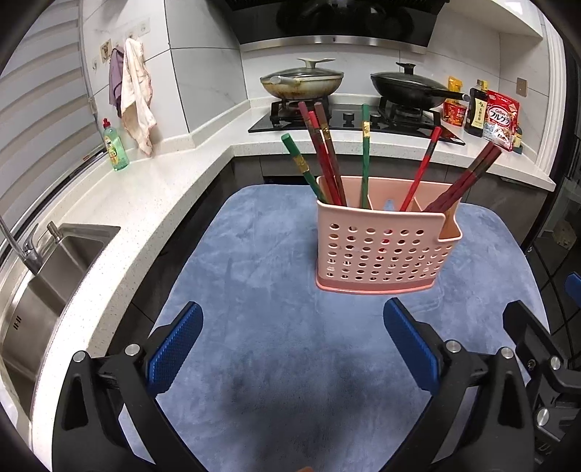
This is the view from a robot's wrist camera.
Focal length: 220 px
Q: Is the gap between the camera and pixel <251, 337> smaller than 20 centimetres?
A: no
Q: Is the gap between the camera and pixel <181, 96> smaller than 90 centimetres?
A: yes
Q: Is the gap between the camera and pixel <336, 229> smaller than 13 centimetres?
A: no
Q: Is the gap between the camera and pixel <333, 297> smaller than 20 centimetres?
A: no
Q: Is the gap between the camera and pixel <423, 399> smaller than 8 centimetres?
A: no
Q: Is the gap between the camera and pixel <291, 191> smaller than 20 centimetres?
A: no
